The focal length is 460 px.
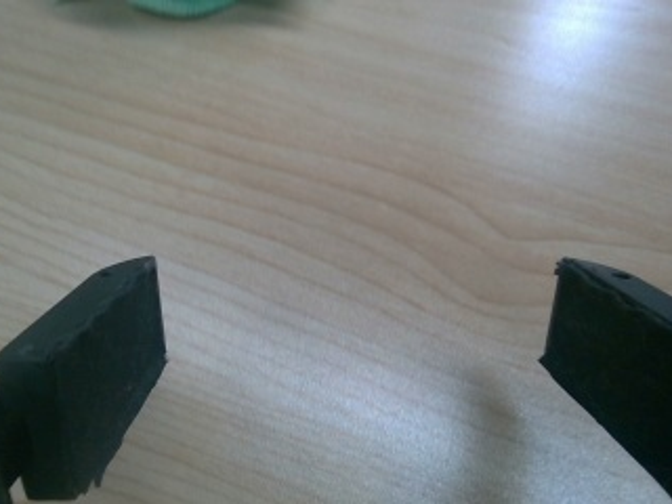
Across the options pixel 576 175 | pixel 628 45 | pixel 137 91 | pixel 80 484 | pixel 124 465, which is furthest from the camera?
pixel 628 45

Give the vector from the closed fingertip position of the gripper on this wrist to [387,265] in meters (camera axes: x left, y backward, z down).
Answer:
(-0.012, -0.023, -0.002)

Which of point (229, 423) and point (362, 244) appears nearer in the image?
point (229, 423)

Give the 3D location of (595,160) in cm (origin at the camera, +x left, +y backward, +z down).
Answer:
(-9.0, -16.3, -3.2)

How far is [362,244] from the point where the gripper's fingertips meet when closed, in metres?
0.028

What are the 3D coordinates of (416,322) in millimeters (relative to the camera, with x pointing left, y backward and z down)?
(-22, -125, 19)

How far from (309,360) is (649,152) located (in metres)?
0.142

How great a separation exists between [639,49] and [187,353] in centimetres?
22.2

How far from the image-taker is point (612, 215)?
0.149 metres

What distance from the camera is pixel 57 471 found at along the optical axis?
6.0 centimetres

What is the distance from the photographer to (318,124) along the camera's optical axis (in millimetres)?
170

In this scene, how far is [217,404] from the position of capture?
11.1cm

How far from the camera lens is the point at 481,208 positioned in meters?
0.148

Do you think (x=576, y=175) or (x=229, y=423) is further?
(x=576, y=175)

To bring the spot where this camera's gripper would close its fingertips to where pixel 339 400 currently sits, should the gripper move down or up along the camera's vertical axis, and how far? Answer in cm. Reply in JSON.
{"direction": "down", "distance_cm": 3.0}

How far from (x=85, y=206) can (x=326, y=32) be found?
12.9cm

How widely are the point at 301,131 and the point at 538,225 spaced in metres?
0.087

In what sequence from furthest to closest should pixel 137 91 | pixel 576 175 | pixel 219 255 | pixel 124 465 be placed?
pixel 137 91, pixel 576 175, pixel 219 255, pixel 124 465

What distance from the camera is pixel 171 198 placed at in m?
0.148

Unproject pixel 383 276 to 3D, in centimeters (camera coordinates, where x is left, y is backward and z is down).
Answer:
(-1.4, -13.3, 0.7)

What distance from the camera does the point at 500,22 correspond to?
0.213m

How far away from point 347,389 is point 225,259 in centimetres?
5.2

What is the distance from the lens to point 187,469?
0.102 m

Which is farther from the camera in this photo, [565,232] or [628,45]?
[628,45]

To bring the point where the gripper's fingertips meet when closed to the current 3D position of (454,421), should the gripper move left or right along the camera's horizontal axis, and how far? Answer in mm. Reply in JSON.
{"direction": "right", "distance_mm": 25}

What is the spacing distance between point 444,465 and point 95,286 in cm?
8.4

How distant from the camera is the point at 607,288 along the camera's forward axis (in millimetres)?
80
